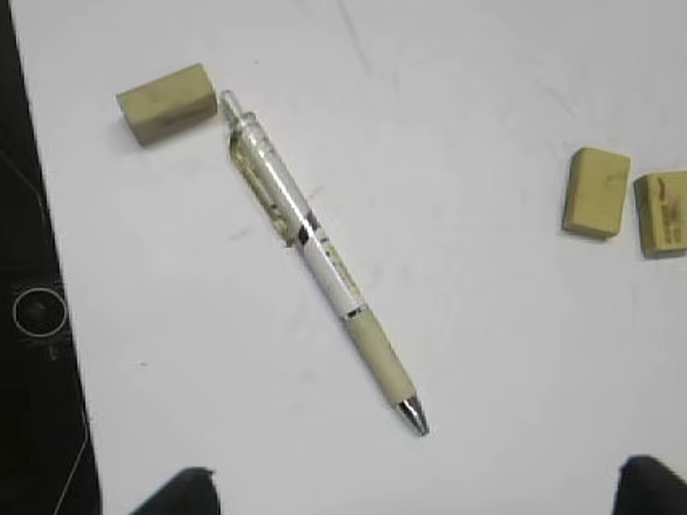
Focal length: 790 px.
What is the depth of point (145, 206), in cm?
29.0
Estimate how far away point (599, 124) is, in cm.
33.0
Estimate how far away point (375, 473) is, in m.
0.30
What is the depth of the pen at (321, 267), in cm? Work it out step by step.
Physical size ≈ 14.6 cm
Opposite edges: (221, 100), (422, 435)
Size in pixels = √((422 - 221)² + (435 - 100)²) = 391 px
Distance from the camera = focal length · physical size / size in pixels = 790 · 14.6 / 391 = 29.5 cm
